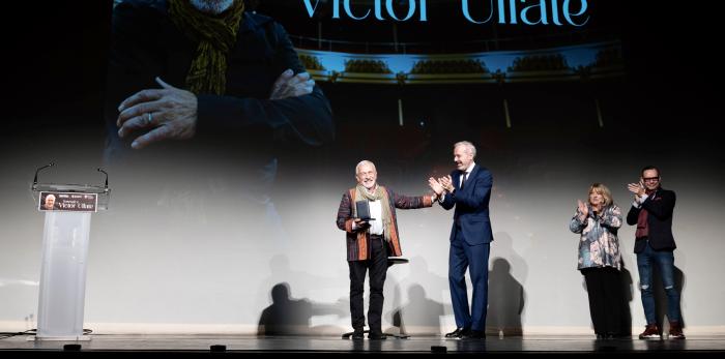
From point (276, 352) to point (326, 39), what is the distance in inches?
144

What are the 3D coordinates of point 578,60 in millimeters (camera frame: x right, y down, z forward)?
(1940, -1070, 6184)

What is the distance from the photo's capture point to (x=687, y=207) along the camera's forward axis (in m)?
6.18

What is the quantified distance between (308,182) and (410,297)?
1.33 metres

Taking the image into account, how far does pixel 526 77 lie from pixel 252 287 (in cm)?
302

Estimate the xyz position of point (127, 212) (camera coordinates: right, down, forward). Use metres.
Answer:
(-1.96, 0.28, 5.76)

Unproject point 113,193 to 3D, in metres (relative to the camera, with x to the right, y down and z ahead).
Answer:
(-2.08, 0.12, 5.75)

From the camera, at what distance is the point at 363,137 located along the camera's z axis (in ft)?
19.7

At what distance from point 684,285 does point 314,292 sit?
326cm

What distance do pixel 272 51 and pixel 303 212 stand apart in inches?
56.9

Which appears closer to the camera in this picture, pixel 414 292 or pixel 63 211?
pixel 63 211

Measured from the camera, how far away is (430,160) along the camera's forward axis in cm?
604

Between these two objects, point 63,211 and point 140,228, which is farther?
point 140,228

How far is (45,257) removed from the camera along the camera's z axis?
166 inches

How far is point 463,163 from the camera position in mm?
4934

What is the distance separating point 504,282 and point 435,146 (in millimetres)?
1339

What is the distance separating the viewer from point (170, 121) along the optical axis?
580 centimetres

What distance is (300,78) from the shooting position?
603 cm

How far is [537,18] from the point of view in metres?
6.27

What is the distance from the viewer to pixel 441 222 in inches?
238
